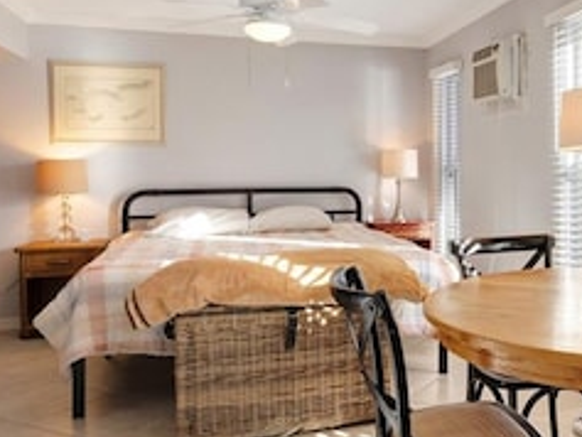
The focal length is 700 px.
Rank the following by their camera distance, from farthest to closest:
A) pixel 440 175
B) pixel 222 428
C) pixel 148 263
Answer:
1. pixel 440 175
2. pixel 148 263
3. pixel 222 428

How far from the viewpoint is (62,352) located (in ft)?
12.4

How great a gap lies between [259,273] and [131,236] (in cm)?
233

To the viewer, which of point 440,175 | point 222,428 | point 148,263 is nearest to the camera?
point 222,428

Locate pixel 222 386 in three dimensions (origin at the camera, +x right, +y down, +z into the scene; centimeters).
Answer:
(-26, 74, 338)

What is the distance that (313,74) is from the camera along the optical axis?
6493 mm

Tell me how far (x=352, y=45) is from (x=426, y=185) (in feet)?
4.81

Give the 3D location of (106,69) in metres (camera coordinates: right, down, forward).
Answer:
(-1.40, -1.23, 6.24)

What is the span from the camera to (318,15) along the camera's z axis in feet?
18.6

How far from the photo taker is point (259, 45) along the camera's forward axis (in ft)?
20.9

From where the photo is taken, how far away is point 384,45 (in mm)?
6468

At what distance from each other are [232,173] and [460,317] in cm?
491

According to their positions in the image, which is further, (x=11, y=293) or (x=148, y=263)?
(x=11, y=293)

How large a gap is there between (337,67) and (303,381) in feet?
12.4

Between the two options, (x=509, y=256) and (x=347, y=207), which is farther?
(x=347, y=207)

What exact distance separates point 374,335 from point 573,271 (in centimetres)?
110

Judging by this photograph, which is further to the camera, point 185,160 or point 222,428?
point 185,160

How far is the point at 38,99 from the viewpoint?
20.4 feet

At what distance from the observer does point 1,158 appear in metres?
6.24

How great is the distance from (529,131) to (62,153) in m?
3.83

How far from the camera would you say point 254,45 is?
642 centimetres

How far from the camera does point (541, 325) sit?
5.22ft

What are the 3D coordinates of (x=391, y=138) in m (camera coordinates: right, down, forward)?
(0.97, -0.76, 6.58)
